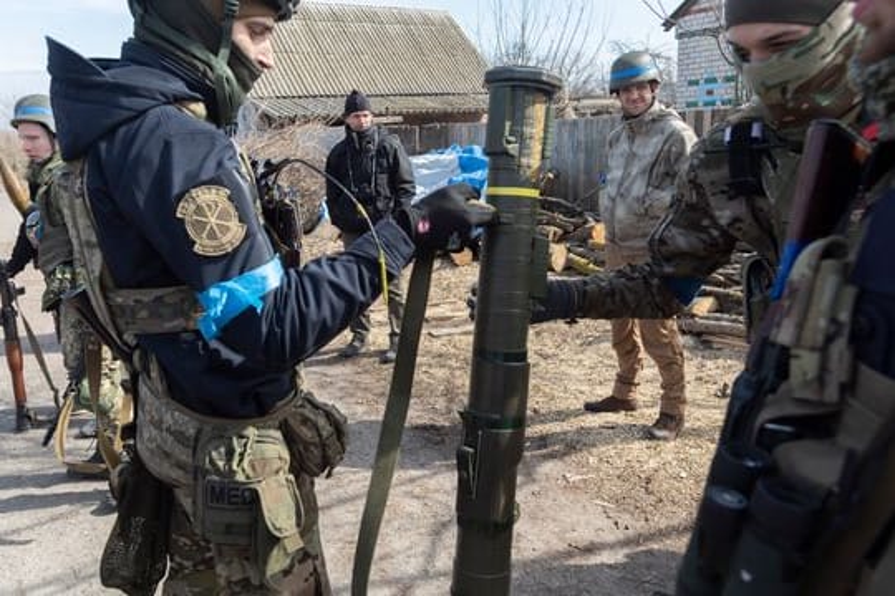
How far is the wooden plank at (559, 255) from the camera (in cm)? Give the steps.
Edge pixels: (557, 242), (557, 273)
Physical span ~ 34.3 cm
Span in the image = 273 - 242 = 31 px
Focal length ~ 730 px
Distance = focal length * physical span / span in the image = 730 * 34.3 / 31 = 807.7 cm
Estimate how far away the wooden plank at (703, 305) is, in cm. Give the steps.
Edge pixels: (686, 309), (717, 306)
Physical span ~ 28.0 cm
Span in the image = sqrt((717 - 686)**2 + (309 - 306)**2) = 31 px
Distance = focal length * physical span / span in the image = 730 * 28.0 / 31 = 659.4 cm
